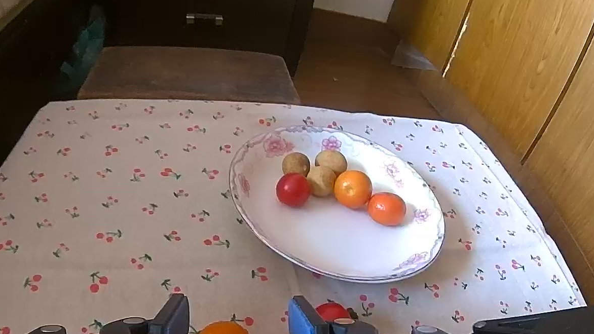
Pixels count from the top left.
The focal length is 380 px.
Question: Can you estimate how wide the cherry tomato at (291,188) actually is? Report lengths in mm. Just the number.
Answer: 29

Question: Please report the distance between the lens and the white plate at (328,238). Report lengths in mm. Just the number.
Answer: 298

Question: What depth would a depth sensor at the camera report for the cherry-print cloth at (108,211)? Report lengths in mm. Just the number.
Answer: 291

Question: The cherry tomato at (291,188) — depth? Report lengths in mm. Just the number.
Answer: 304

